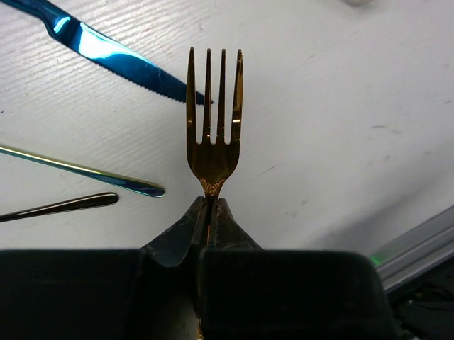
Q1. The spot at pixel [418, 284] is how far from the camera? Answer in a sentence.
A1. The photo places the spot at pixel [418, 284] at a depth of 13.4 in.

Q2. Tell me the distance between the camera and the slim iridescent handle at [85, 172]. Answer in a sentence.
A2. From the lens, the slim iridescent handle at [85, 172] is about 8.4 in away.

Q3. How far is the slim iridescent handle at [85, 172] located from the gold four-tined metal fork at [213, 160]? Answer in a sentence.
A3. The 3D distance between the slim iridescent handle at [85, 172] and the gold four-tined metal fork at [213, 160] comes to 5.0 in.

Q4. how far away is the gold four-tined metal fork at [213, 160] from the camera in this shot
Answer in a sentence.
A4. The z-distance from the camera to the gold four-tined metal fork at [213, 160] is 5.4 in.

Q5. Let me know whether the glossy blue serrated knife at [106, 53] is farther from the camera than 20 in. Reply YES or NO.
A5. NO.

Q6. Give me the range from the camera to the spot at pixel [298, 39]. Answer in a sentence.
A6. The distance from the camera to the spot at pixel [298, 39] is 8.8 in.

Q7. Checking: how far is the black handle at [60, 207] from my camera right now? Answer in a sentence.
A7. From the look of it, the black handle at [60, 207] is 8.5 in from the camera.

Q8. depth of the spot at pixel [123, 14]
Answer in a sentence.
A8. The estimated depth of the spot at pixel [123, 14] from the camera is 7.4 in.

